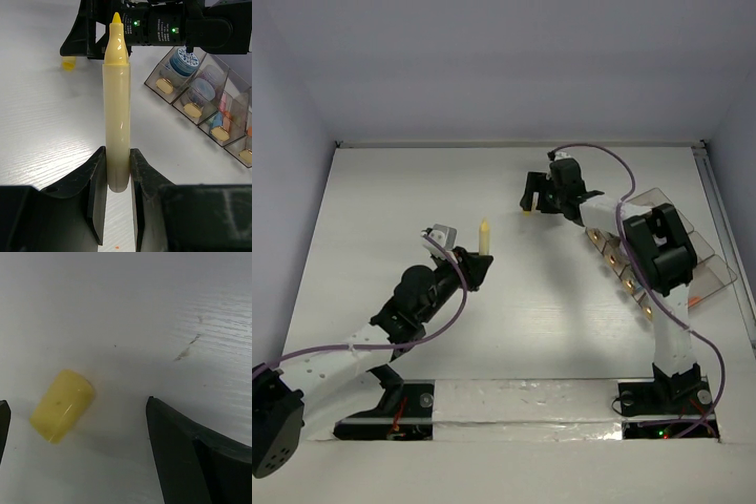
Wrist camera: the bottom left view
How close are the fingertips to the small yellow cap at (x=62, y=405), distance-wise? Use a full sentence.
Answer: The separation between the fingertips and the small yellow cap at (x=62, y=405) measures 1.1 centimeters.
